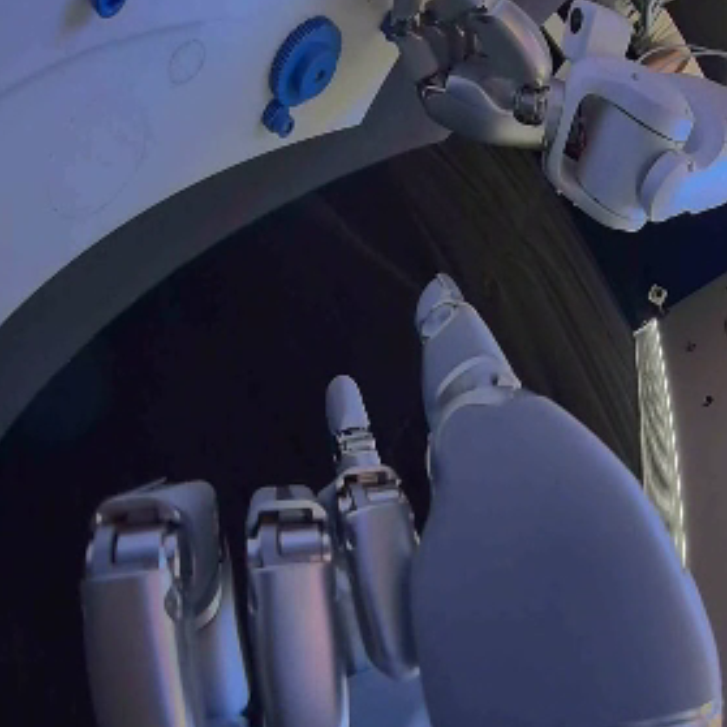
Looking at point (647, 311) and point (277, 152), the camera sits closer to point (277, 152).
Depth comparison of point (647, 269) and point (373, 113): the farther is point (647, 269).
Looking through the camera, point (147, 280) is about 29 cm away.
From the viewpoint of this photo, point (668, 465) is 129 cm away.
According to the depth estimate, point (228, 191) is 32 cm from the camera.
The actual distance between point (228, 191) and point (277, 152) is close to 6 cm.
